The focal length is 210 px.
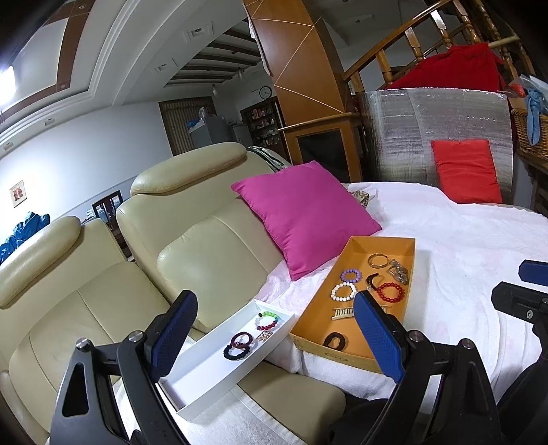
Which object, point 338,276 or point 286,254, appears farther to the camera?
point 286,254

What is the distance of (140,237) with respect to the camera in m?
0.553

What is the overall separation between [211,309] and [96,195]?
351.2 cm

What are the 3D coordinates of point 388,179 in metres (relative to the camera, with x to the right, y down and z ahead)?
(0.730, -0.350, 1.161)

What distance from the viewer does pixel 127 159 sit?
2955mm

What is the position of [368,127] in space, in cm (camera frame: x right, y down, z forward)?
(57.6, -64.8, 105.4)

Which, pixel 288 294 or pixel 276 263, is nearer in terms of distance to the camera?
pixel 288 294

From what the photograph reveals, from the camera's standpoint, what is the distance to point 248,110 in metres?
4.798

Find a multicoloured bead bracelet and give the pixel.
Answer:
(268,320)

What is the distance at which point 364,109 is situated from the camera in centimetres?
100.3

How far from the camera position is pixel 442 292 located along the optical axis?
0.352 m

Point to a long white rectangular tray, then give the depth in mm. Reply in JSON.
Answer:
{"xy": [219, 383], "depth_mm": 300}

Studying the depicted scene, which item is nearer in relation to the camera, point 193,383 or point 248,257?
point 193,383

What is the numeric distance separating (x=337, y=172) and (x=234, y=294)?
0.910 metres

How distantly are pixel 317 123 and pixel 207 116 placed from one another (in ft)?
11.760

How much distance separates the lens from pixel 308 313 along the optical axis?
0.413 m

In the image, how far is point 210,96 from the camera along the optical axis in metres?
4.277

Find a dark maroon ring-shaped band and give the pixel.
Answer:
(240, 340)

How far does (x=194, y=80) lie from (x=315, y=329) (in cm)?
473.9

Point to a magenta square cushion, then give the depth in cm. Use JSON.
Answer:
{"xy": [305, 214], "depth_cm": 60.7}

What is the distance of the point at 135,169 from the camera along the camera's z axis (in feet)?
10.172

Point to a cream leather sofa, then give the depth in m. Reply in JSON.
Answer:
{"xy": [103, 291], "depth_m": 0.468}
